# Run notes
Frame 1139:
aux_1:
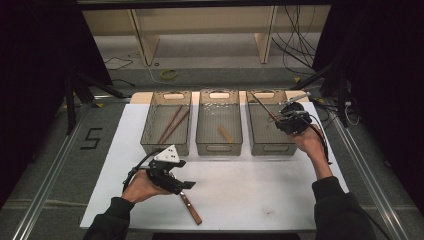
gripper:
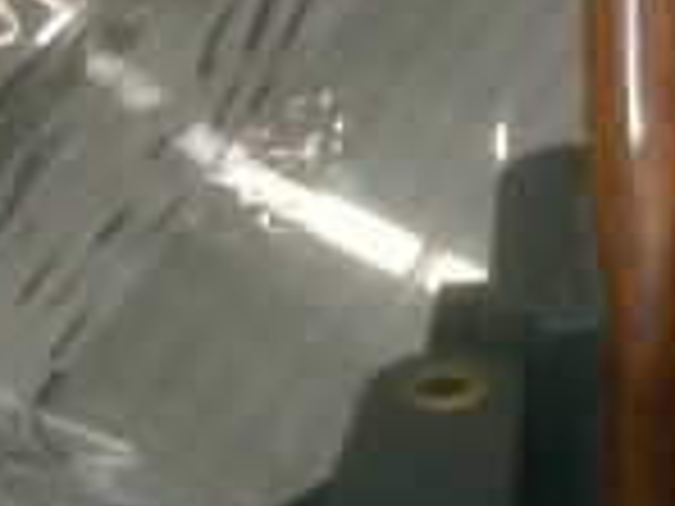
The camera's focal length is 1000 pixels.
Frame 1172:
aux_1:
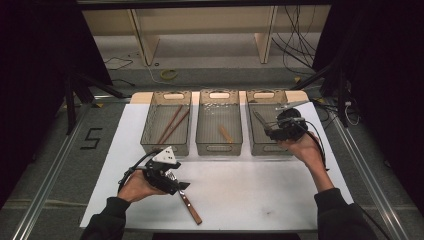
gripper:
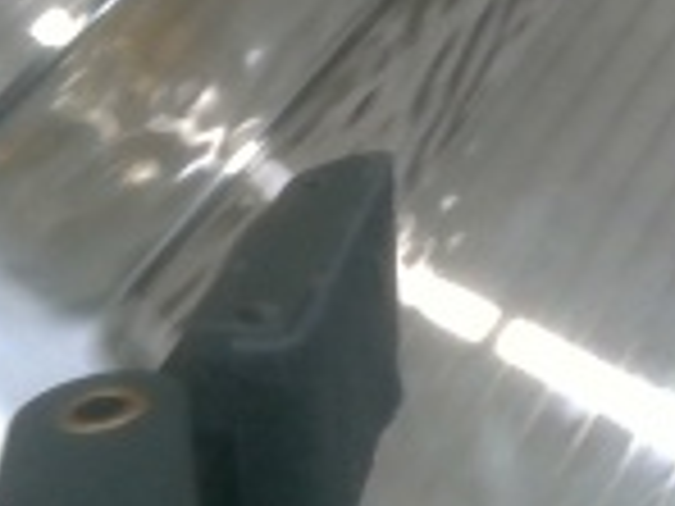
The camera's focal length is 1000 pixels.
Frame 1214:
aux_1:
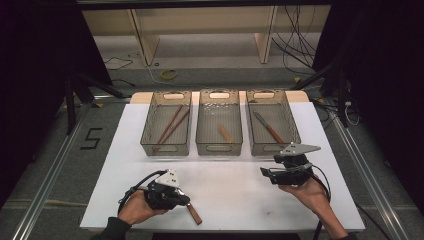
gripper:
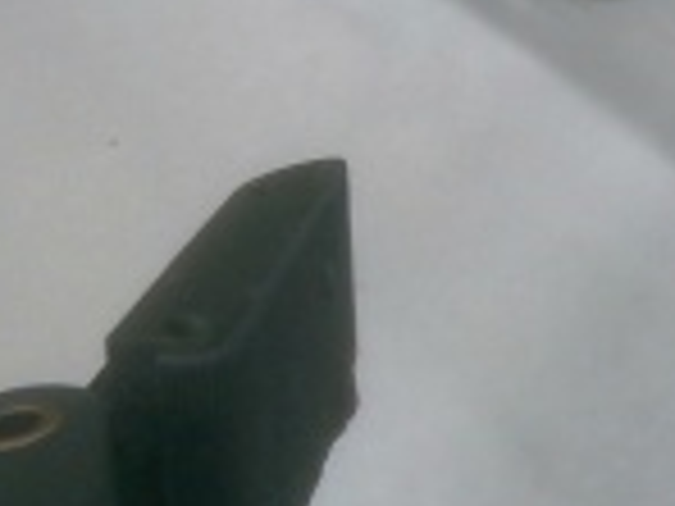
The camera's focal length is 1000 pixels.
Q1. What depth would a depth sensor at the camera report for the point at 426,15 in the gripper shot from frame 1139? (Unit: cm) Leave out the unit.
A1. 22.2

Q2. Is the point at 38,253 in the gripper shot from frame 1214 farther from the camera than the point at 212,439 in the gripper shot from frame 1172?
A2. yes

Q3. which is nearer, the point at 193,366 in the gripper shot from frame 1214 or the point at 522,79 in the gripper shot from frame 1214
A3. point at 193,366 in the gripper shot from frame 1214

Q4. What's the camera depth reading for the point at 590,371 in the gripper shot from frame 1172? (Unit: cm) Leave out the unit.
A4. 20.4

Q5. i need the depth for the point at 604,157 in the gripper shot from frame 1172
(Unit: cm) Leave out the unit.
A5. 22.0

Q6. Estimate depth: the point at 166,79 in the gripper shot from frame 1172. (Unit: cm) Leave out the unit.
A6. 18.8

